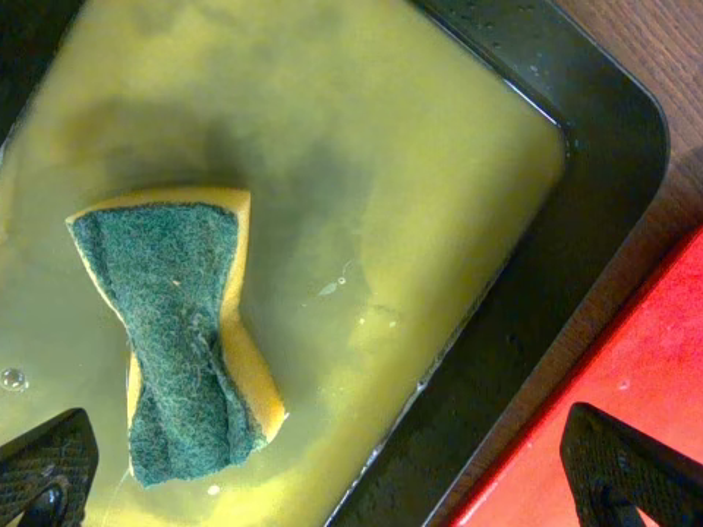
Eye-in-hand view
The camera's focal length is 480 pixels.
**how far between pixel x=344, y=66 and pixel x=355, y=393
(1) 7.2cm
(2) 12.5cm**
(2) 12.5cm

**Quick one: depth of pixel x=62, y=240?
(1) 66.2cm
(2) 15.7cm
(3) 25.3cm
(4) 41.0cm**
(2) 15.7cm

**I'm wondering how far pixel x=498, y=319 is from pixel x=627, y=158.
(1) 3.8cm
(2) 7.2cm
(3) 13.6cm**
(2) 7.2cm

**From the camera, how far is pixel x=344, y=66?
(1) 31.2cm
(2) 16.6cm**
(2) 16.6cm

